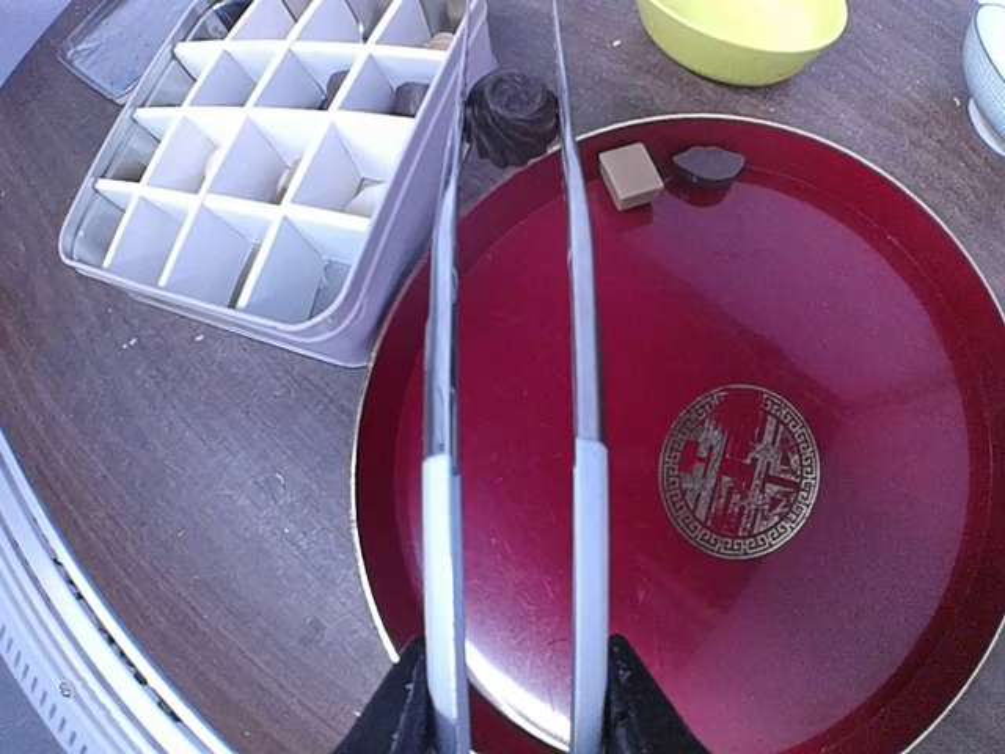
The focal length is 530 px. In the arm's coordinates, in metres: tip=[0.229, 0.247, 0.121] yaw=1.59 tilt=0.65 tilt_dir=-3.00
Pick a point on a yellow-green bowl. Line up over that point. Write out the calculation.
Yellow-green bowl: pixel (745, 43)
Going straight down, the gripper lands at: (545, 577)
Offset right in the image: about 0.097 m
Offset up in the image: about 0.209 m
Image right, in the arm's axes = (cos(yaw), sin(yaw)) = (cos(1.59), sin(1.59)) = (-0.019, 1.000)
Image up, in the arm's axes = (-sin(yaw), cos(yaw)) = (-1.000, -0.019)
Move = offset right * image right + offset up * image up = 0.097 * (-0.019, 1.000) + 0.209 * (-1.000, -0.019) = (-0.211, 0.093) m
New position = tip + move = (0.229, 0.247) + (-0.211, 0.093) = (0.018, 0.340) m
Distance to move = sqrt((-0.211)^2 + 0.093^2) = 0.231 m
Already lined up (within 0.02 m)? 0.231 >= 0.02, so no
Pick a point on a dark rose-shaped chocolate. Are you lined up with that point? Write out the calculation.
Dark rose-shaped chocolate: pixel (511, 118)
Going straight down, the gripper lands at: (545, 577)
Offset right in the image: about 0.002 m
Offset up in the image: about 0.105 m
Image right, in the arm's axes = (cos(yaw), sin(yaw)) = (cos(1.59), sin(1.59)) = (-0.019, 1.000)
Image up, in the arm's axes = (-sin(yaw), cos(yaw)) = (-1.000, -0.019)
Move = offset right * image right + offset up * image up = 0.002 * (-0.019, 1.000) + 0.105 * (-1.000, -0.019) = (-0.105, 0.000) m
New position = tip + move = (0.229, 0.247) + (-0.105, 0.000) = (0.124, 0.247) m
Distance to move = sqrt((-0.105)^2 + 0.000^2) = 0.105 m
Lined up (within 0.02 m)? 0.105 >= 0.02, so no
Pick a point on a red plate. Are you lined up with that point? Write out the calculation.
Red plate: pixel (807, 286)
Going straight down, the gripper lands at: (545, 577)
Offset right in the image: about 0.120 m
Offset up in the image: about 0.115 m
Image right, in the arm's axes = (cos(yaw), sin(yaw)) = (cos(1.59), sin(1.59)) = (-0.019, 1.000)
Image up, in the arm's axes = (-sin(yaw), cos(yaw)) = (-1.000, -0.019)
Move = offset right * image right + offset up * image up = 0.120 * (-0.019, 1.000) + 0.115 * (-1.000, -0.019) = (-0.117, 0.118) m
New position = tip + move = (0.229, 0.247) + (-0.117, 0.118) = (0.112, 0.365) m
Distance to move = sqrt((-0.117)^2 + 0.118^2) = 0.166 m
Lined up (within 0.02 m)? 0.166 >= 0.02, so no
